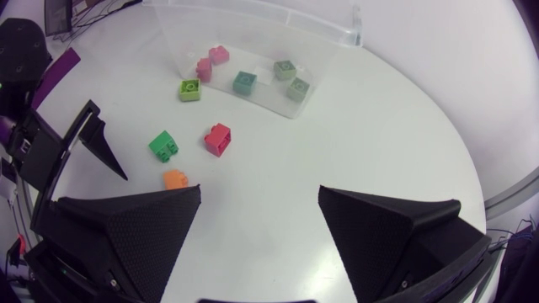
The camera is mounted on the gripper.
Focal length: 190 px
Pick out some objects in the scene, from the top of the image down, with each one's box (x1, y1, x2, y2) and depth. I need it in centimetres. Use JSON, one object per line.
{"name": "clear plastic bin", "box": [144, 0, 362, 118], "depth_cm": 18.6}
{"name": "pink toy brick", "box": [209, 45, 229, 65], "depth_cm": 24.2}
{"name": "pink toy brick", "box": [195, 58, 212, 82], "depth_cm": 27.9}
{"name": "red toy brick", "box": [196, 58, 212, 72], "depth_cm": 26.8}
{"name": "teal toy brick", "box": [274, 61, 296, 81], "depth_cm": 22.0}
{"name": "teal toy brick", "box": [233, 72, 257, 96], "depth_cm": 27.3}
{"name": "teal toy brick", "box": [286, 77, 310, 102], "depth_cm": 23.7}
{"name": "teal toy brick", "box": [179, 79, 201, 102], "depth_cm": 28.7}
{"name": "pink toy brick", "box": [204, 123, 231, 157], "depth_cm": 23.6}
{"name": "teal toy brick", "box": [149, 130, 179, 162], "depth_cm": 22.2}
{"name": "orange toy brick", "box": [163, 170, 189, 190], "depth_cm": 20.3}

